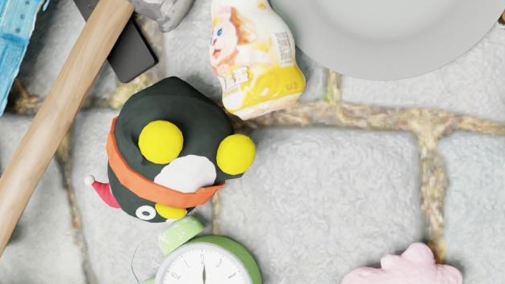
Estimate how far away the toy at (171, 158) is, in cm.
56.3
